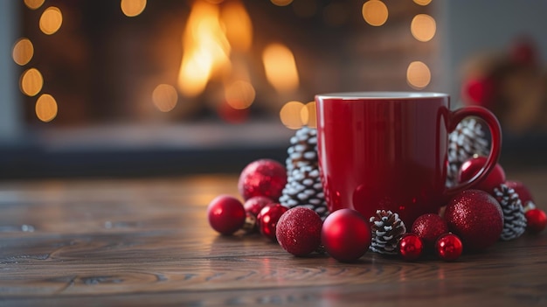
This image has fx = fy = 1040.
Give the range difference of the frosted pine cone at <465, 147> relative to the glittery red bauble at <474, 219>. (Unit: inches) Answer in JSON.
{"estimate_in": 4.6}

I'd like the distance from the camera to the point at <388, 159>. (Unit: inches) Answer in JSON.
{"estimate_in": 25.3}

The pine cone at <304, 174> is less than 60 in from camera, true? Answer in JSON.
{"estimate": true}

How far are the pine cone at <304, 174> and the frosted pine cone at <465, 147> from each other in inches? Answer in JSON.
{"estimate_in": 4.9}

From this vantage point, how far off is the mug rim at <380, 94> in inches? Answer in JSON.
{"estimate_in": 27.4}

Any idea how far the glossy red ceramic mug at <392, 151> is from the mug rim at <380, 94> in inches? Answer in JSON.
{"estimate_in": 2.6}

Report the depth value at the glossy red ceramic mug at <392, 151>. (Unit: inches) Answer in JSON.
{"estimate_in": 25.3}

